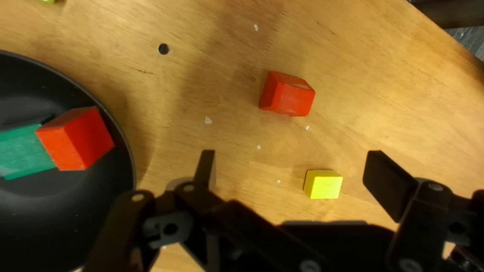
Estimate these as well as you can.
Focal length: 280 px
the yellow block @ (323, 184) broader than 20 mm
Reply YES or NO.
YES

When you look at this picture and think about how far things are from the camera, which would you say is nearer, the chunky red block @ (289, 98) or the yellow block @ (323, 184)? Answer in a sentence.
When the chunky red block @ (289, 98) and the yellow block @ (323, 184) are compared by distance to the camera, the closer is the chunky red block.

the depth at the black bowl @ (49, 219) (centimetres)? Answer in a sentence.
The black bowl @ (49, 219) has a depth from the camera of 24.5 cm.

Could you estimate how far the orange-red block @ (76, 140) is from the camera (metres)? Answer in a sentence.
The range from the camera to the orange-red block @ (76, 140) is 0.205 m.

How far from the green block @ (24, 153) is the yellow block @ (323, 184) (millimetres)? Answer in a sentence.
The distance separating the yellow block @ (323, 184) and the green block @ (24, 153) is roughly 278 mm.

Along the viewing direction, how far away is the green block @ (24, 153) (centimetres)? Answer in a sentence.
From the lens, the green block @ (24, 153) is about 21.0 cm away.

